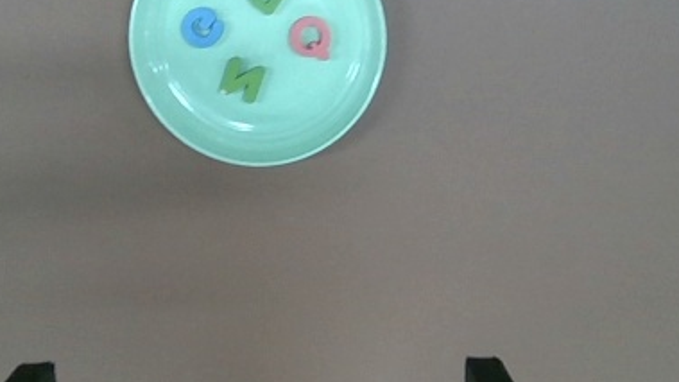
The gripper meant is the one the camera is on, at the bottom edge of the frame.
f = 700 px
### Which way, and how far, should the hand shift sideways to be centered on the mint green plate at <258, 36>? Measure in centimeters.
2.4 centimeters to the left

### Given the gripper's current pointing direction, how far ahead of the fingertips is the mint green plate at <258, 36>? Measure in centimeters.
40.6 centimeters

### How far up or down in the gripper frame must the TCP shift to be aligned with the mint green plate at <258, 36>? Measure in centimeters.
8.0 centimeters up

